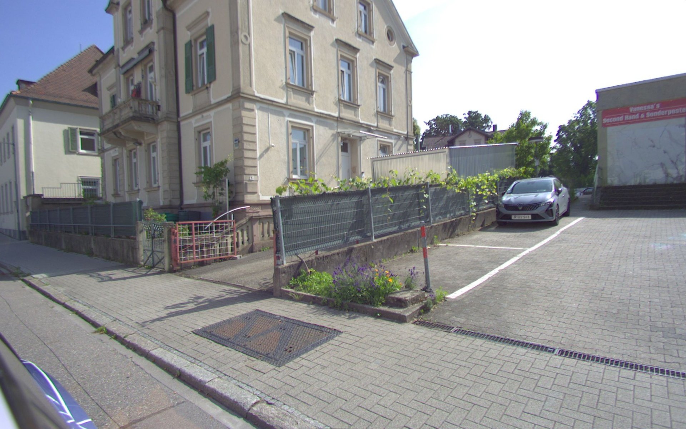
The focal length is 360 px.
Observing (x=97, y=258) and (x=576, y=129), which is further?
(x=576, y=129)

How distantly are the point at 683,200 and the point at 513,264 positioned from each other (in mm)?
10924

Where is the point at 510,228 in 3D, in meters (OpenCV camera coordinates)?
(5.01, 0.44, 10.36)

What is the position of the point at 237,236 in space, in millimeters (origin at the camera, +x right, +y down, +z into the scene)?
(-2840, 630, 10099)

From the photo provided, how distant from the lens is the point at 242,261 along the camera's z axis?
9.23 m

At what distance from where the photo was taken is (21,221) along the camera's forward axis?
23.5 metres

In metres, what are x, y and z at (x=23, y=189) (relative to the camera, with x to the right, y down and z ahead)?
(-20.77, -1.54, 23.53)

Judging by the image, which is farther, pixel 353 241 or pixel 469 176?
pixel 469 176

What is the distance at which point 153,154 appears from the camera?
16618 millimetres

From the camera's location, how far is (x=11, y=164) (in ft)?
83.1

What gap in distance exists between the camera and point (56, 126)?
24928mm

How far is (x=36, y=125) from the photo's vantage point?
79.1ft

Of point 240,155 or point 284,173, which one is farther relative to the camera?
point 284,173

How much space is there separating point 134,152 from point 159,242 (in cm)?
1078

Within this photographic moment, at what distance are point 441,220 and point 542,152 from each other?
879 centimetres

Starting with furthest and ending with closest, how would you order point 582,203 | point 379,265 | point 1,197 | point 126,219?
point 1,197 > point 582,203 > point 126,219 > point 379,265

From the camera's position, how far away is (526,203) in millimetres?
10659

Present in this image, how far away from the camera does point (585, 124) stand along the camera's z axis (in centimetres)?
6336

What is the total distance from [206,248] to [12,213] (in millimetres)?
26345

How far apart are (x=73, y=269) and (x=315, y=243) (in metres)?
7.94

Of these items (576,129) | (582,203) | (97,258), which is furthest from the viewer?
(576,129)

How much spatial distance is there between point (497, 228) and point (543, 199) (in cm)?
158

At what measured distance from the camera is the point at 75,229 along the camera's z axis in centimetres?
1512
